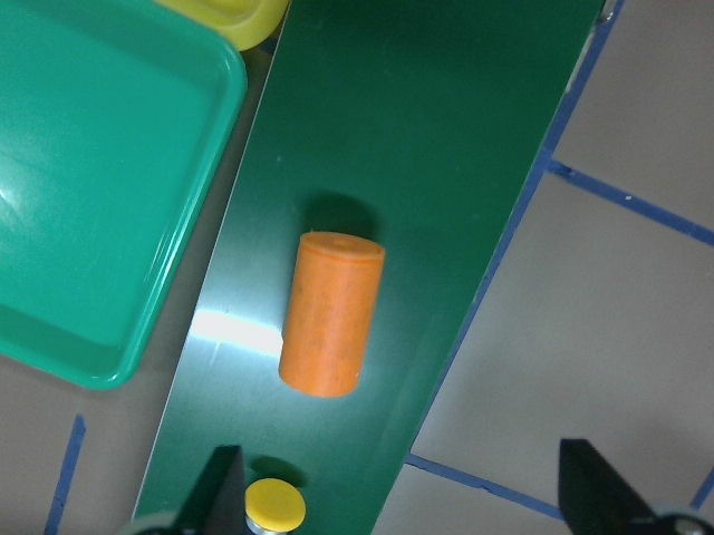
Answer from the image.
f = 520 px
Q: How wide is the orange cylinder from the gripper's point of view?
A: 4.4 centimeters, roughly.
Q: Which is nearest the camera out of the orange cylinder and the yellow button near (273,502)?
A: The nearer one is the orange cylinder.
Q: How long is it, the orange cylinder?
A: It's about 8.8 centimeters long.
